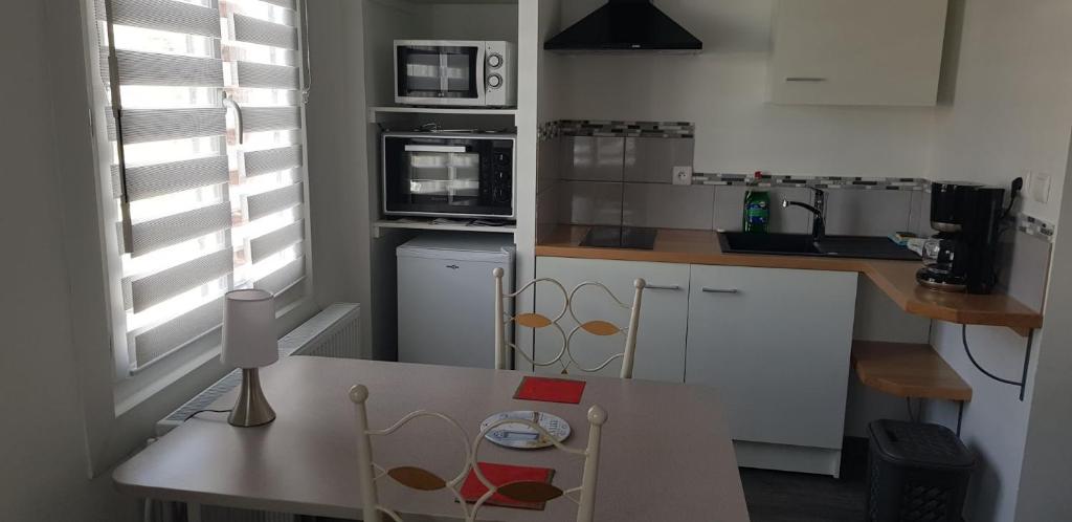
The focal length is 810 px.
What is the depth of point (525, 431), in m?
1.87
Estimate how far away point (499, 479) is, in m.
1.65
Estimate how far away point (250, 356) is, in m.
1.90
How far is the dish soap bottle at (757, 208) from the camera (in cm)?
363.7
